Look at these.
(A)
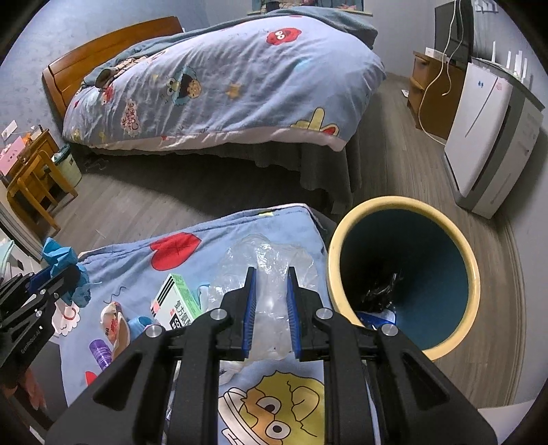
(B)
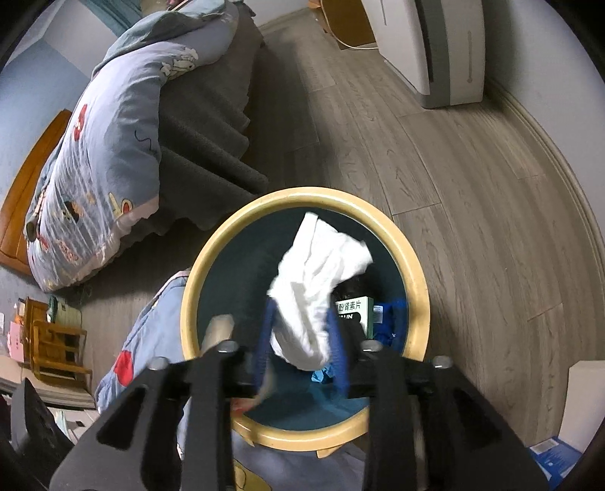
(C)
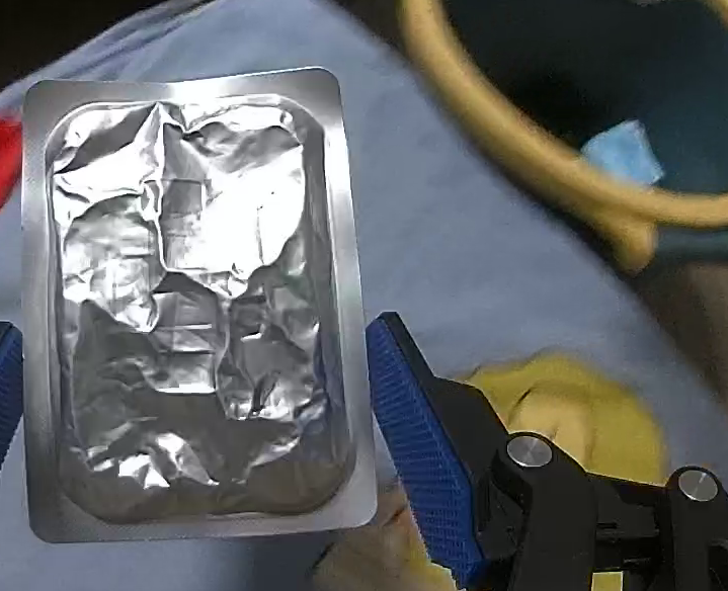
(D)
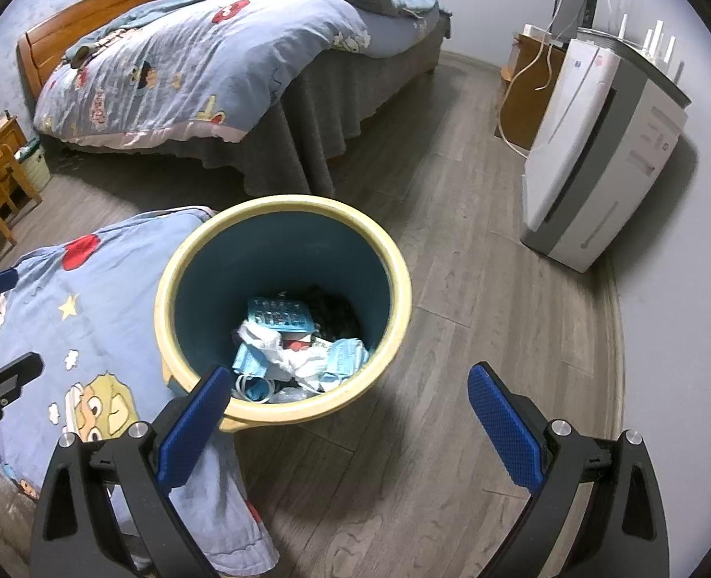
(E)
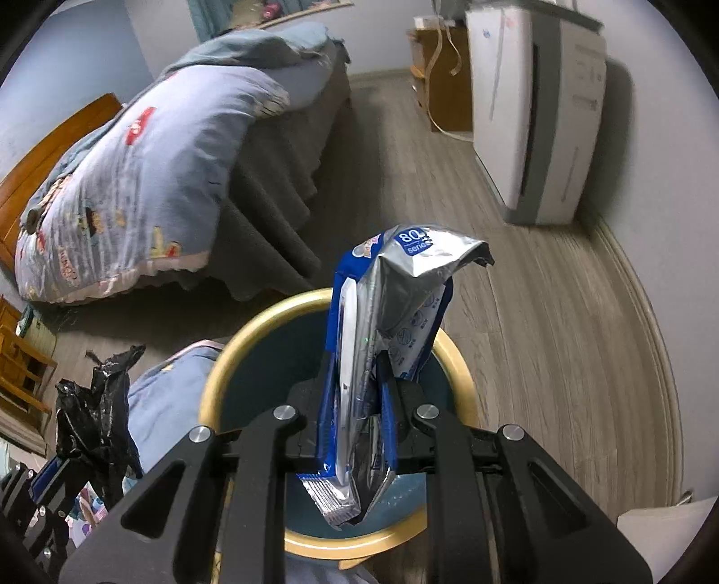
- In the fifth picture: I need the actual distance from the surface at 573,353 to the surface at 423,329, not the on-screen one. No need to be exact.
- Looks like 530 millimetres.
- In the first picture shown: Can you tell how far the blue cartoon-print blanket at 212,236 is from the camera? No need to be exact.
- I'd say 322 millimetres.
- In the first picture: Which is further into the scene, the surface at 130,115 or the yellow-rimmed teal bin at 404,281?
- The surface at 130,115 is further.
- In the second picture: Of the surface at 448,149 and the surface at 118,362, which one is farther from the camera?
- The surface at 448,149 is deeper.
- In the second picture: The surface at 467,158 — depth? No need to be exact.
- Depth: 426 millimetres.
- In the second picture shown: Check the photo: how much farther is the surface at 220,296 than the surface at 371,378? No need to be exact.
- Depth difference is 215 millimetres.
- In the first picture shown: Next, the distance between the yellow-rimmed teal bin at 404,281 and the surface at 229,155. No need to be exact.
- Best guess: 578 millimetres.
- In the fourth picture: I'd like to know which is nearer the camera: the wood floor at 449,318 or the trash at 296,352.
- The closer one is the trash.
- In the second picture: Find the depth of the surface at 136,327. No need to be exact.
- It's 317 millimetres away.
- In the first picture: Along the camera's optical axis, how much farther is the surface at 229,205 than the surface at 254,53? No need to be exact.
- The surface at 229,205 sits 351 millimetres further back.
